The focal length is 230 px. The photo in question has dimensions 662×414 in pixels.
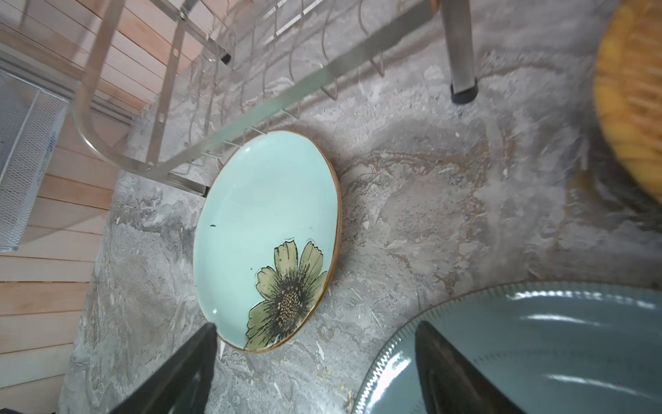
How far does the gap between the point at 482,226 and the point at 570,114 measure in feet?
0.24

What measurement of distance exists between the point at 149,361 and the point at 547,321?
17.40 inches

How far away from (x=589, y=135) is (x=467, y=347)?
4.99 inches

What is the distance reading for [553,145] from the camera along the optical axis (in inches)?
5.23

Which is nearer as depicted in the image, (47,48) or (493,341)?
(493,341)

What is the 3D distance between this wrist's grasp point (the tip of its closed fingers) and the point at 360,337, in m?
0.09

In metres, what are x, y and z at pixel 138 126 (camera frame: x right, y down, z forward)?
(-0.510, -0.205, 0.657)

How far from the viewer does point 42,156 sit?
0.52 meters

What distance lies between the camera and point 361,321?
172mm

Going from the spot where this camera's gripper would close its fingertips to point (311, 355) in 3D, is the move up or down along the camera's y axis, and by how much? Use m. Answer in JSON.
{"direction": "down", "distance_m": 0.064}

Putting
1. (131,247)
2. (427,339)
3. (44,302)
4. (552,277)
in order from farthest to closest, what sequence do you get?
(44,302) → (131,247) → (552,277) → (427,339)

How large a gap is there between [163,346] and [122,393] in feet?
0.42

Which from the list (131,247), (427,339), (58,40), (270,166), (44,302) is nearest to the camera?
(427,339)

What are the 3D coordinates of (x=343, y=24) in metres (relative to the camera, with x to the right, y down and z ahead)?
(0.028, -0.183, 0.252)

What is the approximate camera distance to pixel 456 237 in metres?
0.15

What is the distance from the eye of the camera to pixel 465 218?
14.9 cm

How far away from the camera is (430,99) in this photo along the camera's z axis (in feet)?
0.59

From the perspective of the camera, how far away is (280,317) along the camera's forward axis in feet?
0.65

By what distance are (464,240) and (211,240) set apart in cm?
26.3

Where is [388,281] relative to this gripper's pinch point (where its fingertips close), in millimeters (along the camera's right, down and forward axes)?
(51, 1, 72)

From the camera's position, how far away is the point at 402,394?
14.1 cm

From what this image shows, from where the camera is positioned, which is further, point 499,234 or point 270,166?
point 270,166

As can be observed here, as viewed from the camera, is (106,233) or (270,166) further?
(106,233)

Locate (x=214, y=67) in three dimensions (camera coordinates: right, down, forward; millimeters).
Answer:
(-195, -242, 438)

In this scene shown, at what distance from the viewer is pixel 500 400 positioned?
0.06 m

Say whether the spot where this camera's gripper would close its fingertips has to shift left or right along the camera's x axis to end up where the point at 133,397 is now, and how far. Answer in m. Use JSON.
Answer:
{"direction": "left", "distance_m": 0.042}

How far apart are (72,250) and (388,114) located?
854 millimetres
